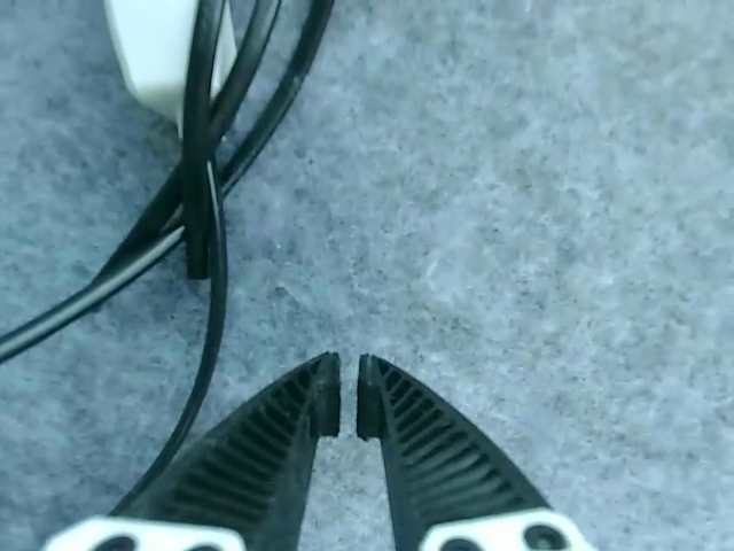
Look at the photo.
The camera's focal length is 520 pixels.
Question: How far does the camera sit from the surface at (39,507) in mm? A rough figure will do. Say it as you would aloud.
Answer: one hundred twenty-eight millimetres

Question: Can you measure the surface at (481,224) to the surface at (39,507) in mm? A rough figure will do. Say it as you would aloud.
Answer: one hundred thirty-four millimetres

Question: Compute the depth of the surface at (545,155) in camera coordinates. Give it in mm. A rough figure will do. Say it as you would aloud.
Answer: one hundred forty-five millimetres

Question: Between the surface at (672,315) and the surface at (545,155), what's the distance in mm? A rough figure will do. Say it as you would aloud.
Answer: fifty-eight millimetres

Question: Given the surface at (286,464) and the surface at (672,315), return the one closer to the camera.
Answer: the surface at (286,464)

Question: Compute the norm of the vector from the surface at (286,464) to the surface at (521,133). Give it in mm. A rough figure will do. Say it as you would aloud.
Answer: one hundred six millimetres

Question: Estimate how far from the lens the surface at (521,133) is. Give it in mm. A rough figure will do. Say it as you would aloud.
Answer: one hundred forty-four millimetres

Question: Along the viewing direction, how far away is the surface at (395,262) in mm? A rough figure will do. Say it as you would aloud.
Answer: one hundred forty millimetres

